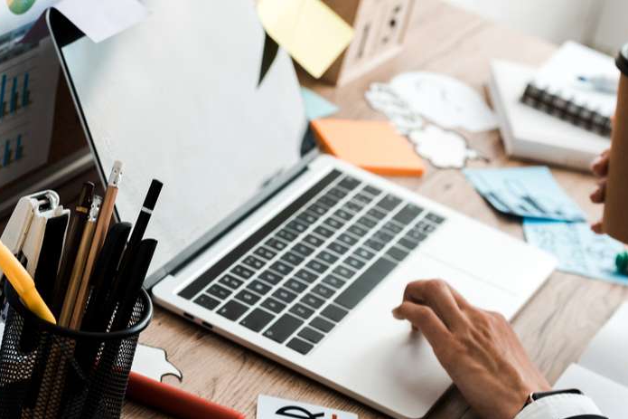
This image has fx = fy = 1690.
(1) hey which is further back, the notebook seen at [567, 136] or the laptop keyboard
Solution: I think the notebook.
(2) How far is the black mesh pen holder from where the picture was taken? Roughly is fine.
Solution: Estimated at 85 centimetres.
